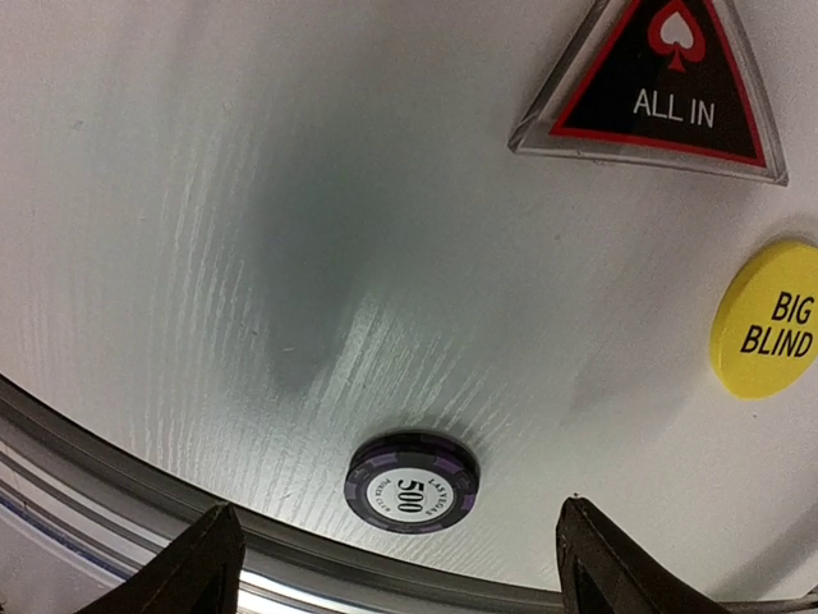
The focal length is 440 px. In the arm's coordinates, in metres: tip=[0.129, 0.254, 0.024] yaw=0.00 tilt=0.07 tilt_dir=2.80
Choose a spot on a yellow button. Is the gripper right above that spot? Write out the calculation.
Yellow button: pixel (764, 325)
Spot straight below the gripper: (402, 456)
Offset right in the image ~ 0.101 m
Offset up in the image ~ 0.042 m
Image right, in the arm's axes = (cos(yaw), sin(yaw)) = (cos(0.00), sin(0.00)) = (1.000, 0.000)
Image up, in the arm's axes = (-sin(yaw), cos(yaw)) = (0.000, 1.000)
Move = offset right * image right + offset up * image up = 0.101 * (1.000, 0.000) + 0.042 * (0.000, 1.000) = (0.101, 0.042) m
Goal = tip + move = (0.129, 0.254) + (0.101, 0.042) = (0.230, 0.296) m
Distance to move = sqrt(0.101**2 + 0.042**2) = 0.109 m
Lined up (within 0.02 m)? 0.109 >= 0.02, so no
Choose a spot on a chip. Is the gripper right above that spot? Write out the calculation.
Chip: pixel (413, 480)
Spot straight below the gripper: (402, 456)
Offset right in the image ~ 0.003 m
Offset up in the image ~ -0.010 m
Image right, in the arm's axes = (cos(yaw), sin(yaw)) = (cos(0.00), sin(0.00)) = (1.000, 0.000)
Image up, in the arm's axes = (-sin(yaw), cos(yaw)) = (0.000, 1.000)
Move = offset right * image right + offset up * image up = 0.003 * (1.000, 0.000) + (-0.010) * (0.000, 1.000) = (0.003, -0.010) m
Goal = tip + move = (0.129, 0.254) + (0.003, -0.010) = (0.132, 0.244) m
Distance to move = sqrt(0.003**2 + (-0.010)**2) = 0.010 m
Lined up (within 0.02 m)? 0.010 < 0.02, so yes
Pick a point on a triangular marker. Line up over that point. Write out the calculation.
Triangular marker: pixel (657, 83)
Spot straight below the gripper: (402, 456)
Offset right in the image ~ 0.052 m
Offset up in the image ~ 0.097 m
Image right, in the arm's axes = (cos(yaw), sin(yaw)) = (cos(0.00), sin(0.00)) = (1.000, 0.000)
Image up, in the arm's axes = (-sin(yaw), cos(yaw)) = (0.000, 1.000)
Move = offset right * image right + offset up * image up = 0.052 * (1.000, 0.000) + 0.097 * (0.000, 1.000) = (0.052, 0.097) m
Goal = tip + move = (0.129, 0.254) + (0.052, 0.097) = (0.181, 0.351) m
Distance to move = sqrt(0.052**2 + 0.097**2) = 0.110 m
Lined up to begin with (within 0.02 m)? 0.110 >= 0.02, so no
